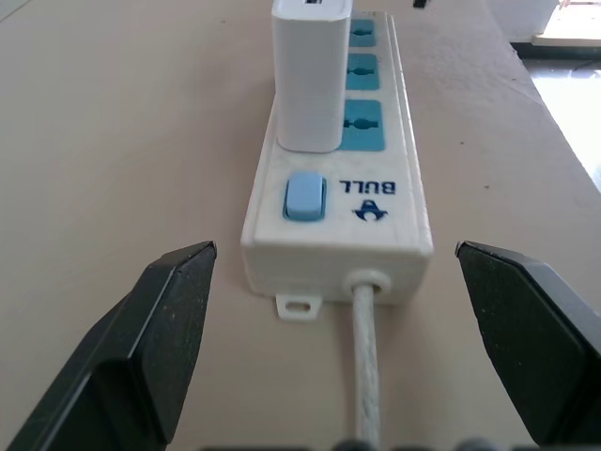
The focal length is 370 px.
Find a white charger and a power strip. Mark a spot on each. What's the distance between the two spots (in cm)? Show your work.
White charger: pixel (310, 28), depth ≈ 10.1 cm
Power strip: pixel (336, 223), depth ≈ 11.1 cm
Difference in the image plane ≈ 5.4 cm
Depth difference = 11.1 - 10.1 = 1.0 cm
Distance = √(difference in the image plane² + depth difference²) = √(5.4² + 1.0²) = 5.5 cm
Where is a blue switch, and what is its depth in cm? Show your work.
Position in the image: (305, 188)
Edges: (285, 195), (324, 197)
Apparent size = √((324 - 285)² + (197 - 195)²) = 39 px
Physical size ≈ 1.2 cm
Distance = focal length × physical size / apparent size = 370 × 1.2 / 39 = 11.4 cm
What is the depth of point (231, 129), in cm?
19.6
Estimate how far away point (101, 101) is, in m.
0.213
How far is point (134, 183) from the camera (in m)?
0.170
